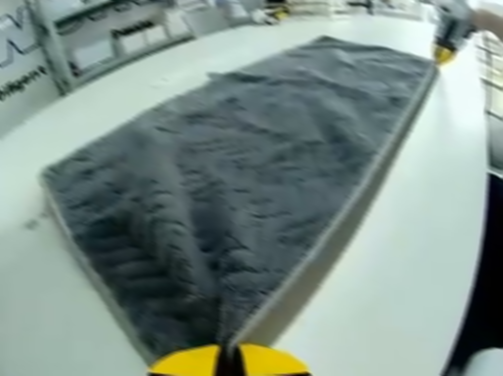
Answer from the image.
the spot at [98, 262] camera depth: 16.8 cm
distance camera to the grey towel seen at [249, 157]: 23.9 cm
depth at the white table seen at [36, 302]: 15.1 cm
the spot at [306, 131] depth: 26.4 cm
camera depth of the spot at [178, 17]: 239.1 cm
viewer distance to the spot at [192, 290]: 14.0 cm
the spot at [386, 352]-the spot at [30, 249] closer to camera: the spot at [386, 352]
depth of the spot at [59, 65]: 187.8 cm
